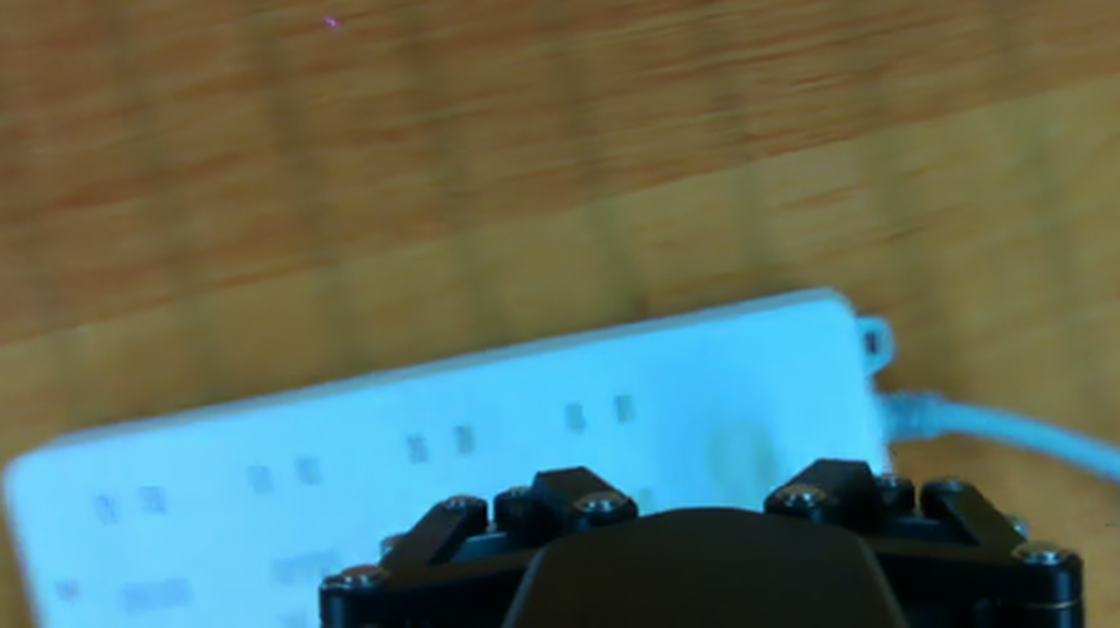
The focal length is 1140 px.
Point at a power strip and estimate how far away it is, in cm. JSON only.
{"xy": [188, 515], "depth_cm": 29.5}
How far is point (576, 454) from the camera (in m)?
0.292
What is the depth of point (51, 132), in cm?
31.8
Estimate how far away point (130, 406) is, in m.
0.323
